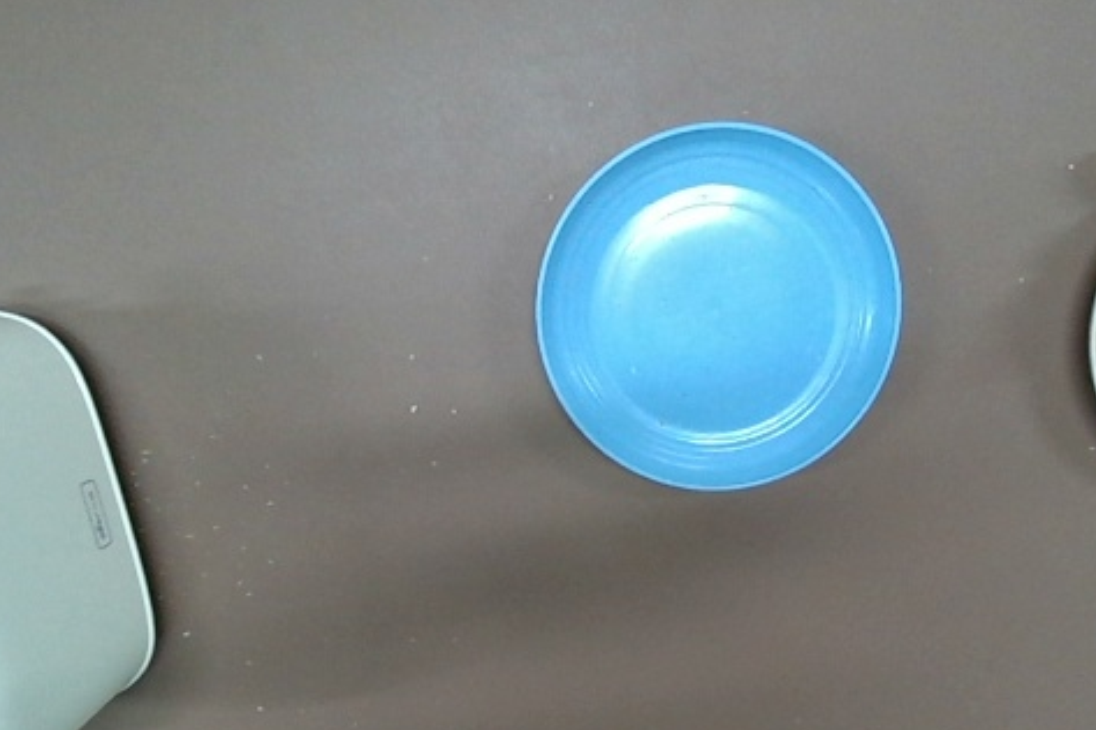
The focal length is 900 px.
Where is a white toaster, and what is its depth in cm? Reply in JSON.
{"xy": [8, 624], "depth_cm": 39.9}
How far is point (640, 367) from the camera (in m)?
0.51
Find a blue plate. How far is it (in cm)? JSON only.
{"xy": [719, 300], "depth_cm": 50.2}
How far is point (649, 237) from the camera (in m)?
0.49
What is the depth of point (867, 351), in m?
0.50
